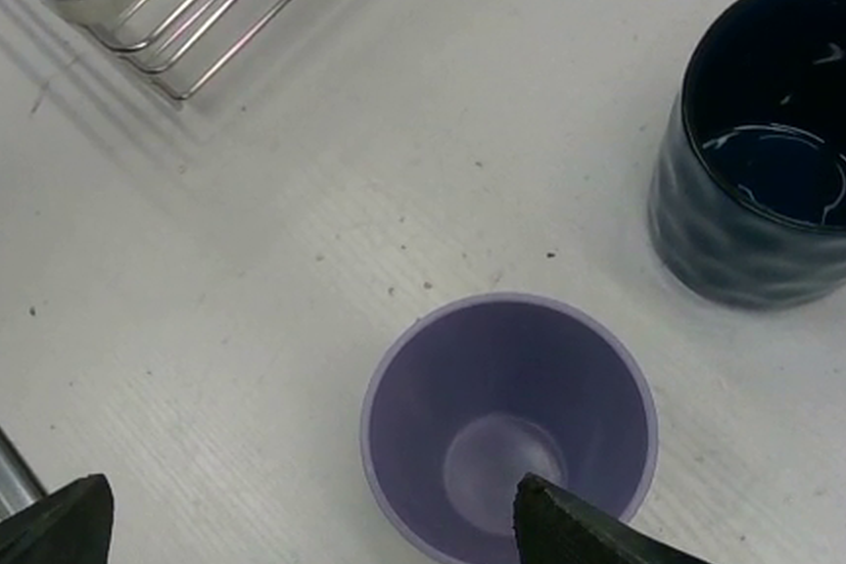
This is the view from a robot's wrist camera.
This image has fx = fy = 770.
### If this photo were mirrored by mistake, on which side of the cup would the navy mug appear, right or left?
left

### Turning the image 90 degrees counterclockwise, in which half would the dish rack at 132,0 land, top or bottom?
bottom

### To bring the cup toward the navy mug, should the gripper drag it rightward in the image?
yes

